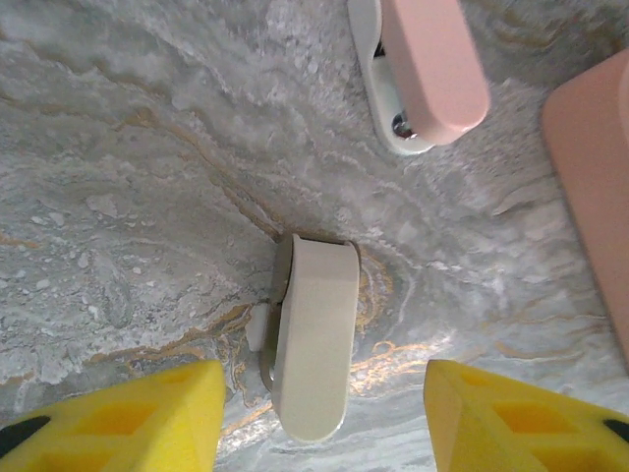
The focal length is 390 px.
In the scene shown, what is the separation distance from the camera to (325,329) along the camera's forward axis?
0.400 feet

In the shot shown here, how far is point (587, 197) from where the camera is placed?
16.4 centimetres

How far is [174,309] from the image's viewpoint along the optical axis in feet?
0.479

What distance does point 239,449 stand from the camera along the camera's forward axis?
6.20 inches

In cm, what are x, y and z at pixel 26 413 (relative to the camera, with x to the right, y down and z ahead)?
(-10.7, 6.4, 13.9)

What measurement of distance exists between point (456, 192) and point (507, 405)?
4.42 inches

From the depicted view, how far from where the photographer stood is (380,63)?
14.3cm

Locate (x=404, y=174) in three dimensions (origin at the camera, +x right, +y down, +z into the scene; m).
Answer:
(0.035, -0.026, 0.160)

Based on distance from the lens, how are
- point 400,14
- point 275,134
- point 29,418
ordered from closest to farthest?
point 29,418 → point 400,14 → point 275,134

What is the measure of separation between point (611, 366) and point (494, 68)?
0.524 feet

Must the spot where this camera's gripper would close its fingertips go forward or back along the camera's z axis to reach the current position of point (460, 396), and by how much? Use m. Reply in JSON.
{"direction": "back", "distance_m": 0.023}

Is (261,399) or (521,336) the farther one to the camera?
(521,336)

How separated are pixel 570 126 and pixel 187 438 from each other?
0.173 meters

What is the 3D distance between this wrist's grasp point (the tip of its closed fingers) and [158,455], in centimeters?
4.3

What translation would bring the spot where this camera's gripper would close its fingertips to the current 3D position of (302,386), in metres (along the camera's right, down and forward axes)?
(-0.007, 0.011, 0.026)

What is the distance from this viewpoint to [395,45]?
12.5cm

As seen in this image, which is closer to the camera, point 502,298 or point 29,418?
point 29,418

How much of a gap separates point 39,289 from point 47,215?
2.6cm

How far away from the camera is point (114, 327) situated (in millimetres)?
142

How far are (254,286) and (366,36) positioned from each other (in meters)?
0.102

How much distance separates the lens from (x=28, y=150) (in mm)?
130

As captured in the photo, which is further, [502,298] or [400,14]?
[502,298]

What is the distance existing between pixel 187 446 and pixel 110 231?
94 millimetres

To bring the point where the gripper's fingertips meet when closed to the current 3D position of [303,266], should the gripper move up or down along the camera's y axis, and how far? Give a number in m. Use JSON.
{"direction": "up", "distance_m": 0.025}

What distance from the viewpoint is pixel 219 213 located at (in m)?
0.146

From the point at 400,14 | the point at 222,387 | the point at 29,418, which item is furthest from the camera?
the point at 400,14

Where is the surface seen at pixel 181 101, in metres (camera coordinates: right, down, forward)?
(-0.050, -0.049, 0.139)
